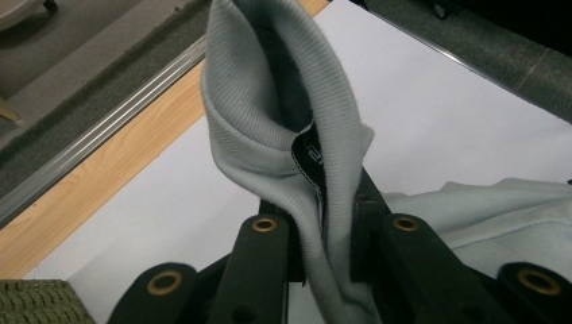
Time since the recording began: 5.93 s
> Out of the spot at <124, 157> and the spot at <316, 180>, which one is the farther away?
The spot at <124, 157>
> Depth ordering question: the ribbed collar @ <270, 128> in front of the spot at <101, 127> relative to the camera?
Yes
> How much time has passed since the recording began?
5.93 seconds
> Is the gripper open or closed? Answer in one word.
Closed
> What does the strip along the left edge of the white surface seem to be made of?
It seems to be made of light-coloured wood.
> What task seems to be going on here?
The gripper seems to be picking up or handling a piece of clothing on a table.
> Any idea how far the spot at <101, 127> is from the ribbed collar @ <270, 128>?
Approx. 1.266 meters
